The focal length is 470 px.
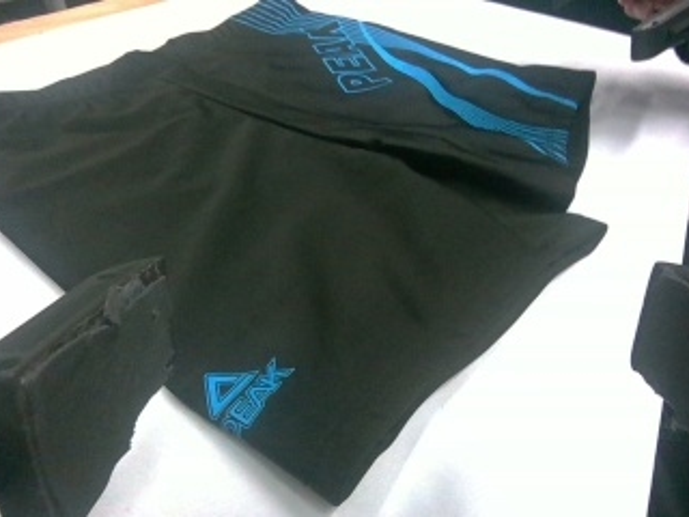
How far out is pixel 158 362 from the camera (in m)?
0.084

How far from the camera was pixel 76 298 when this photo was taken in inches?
2.84

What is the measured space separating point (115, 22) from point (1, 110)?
19.4cm

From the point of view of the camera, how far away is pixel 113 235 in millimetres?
225

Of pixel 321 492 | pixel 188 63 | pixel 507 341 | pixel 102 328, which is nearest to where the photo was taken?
pixel 102 328

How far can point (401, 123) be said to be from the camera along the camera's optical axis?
0.306 m

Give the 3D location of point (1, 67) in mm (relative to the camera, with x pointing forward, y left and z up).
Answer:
(352, 253, 141)

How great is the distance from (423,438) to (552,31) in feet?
1.603

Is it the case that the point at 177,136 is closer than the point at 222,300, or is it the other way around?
the point at 222,300

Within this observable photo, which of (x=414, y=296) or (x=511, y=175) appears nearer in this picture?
(x=414, y=296)

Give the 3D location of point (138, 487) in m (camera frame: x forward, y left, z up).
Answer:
(0.149, 0.065, -0.073)

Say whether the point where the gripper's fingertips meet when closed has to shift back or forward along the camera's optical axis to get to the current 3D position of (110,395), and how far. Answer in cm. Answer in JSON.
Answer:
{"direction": "back", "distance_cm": 4.2}

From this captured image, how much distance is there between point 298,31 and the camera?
0.427m

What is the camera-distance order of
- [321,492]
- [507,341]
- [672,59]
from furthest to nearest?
[672,59]
[507,341]
[321,492]

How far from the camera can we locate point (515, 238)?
0.241 metres

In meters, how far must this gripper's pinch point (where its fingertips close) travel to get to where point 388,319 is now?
0.087

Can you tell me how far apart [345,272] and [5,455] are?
166 millimetres

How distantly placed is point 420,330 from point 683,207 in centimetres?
20.5

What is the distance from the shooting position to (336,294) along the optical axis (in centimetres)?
20.6

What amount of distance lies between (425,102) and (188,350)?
244 mm

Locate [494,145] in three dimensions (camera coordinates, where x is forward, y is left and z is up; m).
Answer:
(0.277, -0.090, 0.068)

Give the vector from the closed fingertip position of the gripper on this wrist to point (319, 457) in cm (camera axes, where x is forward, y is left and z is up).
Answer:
(3.7, 2.1, -5.7)

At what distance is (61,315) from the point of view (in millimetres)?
67

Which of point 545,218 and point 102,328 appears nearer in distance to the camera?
point 102,328

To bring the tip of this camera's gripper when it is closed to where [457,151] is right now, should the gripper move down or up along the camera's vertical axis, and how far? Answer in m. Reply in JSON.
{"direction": "up", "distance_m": 0.069}

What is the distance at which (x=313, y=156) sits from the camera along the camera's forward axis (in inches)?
10.89

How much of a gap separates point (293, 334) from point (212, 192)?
10.3 cm
